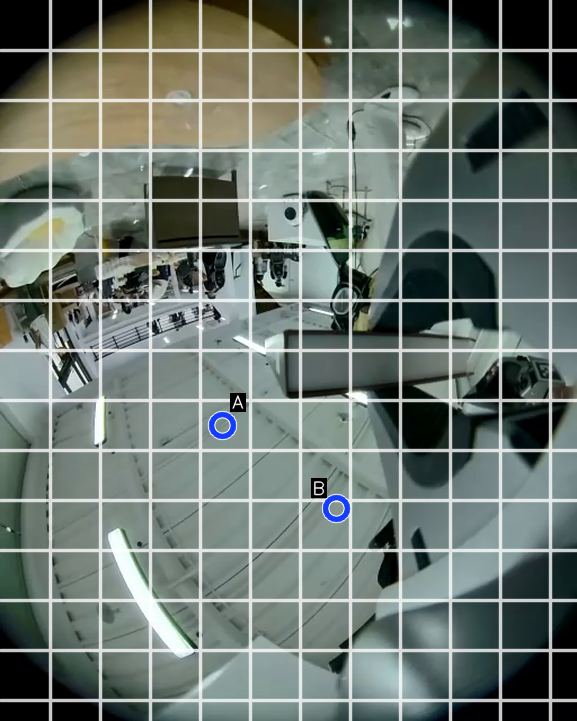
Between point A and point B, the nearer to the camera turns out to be point B.
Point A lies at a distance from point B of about 1.58 meters.
